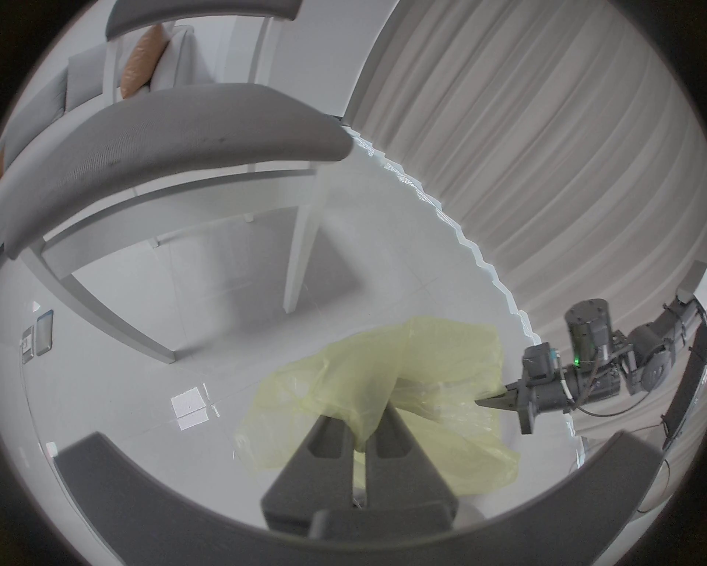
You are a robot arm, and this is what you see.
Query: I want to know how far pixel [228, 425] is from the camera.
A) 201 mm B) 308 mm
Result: B
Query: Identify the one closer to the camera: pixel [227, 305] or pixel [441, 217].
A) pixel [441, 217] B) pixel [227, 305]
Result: B
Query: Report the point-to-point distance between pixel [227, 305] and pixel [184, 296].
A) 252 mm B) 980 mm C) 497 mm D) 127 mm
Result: D
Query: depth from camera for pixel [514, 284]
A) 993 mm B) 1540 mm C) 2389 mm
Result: A
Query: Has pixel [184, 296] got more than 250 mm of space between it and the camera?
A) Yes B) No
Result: A
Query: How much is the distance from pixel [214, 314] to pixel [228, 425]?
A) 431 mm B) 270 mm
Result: B
